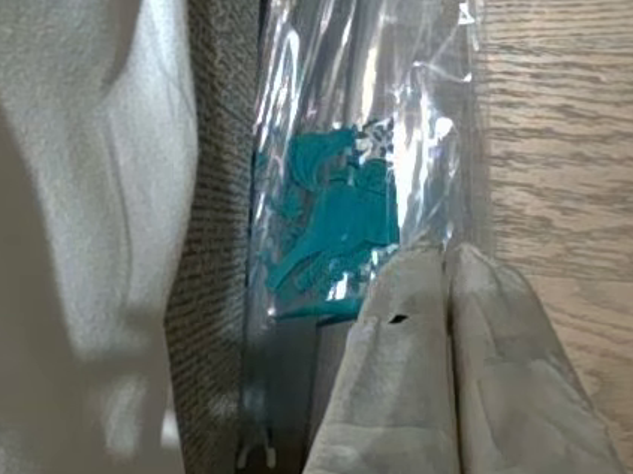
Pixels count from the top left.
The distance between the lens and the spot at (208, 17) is 12.9 in.
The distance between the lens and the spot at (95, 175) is 7.6 in.
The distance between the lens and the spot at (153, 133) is 8.8 in.
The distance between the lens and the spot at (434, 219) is 19.7 in.
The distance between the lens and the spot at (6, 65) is 6.7 in.
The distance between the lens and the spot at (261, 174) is 19.9 in.
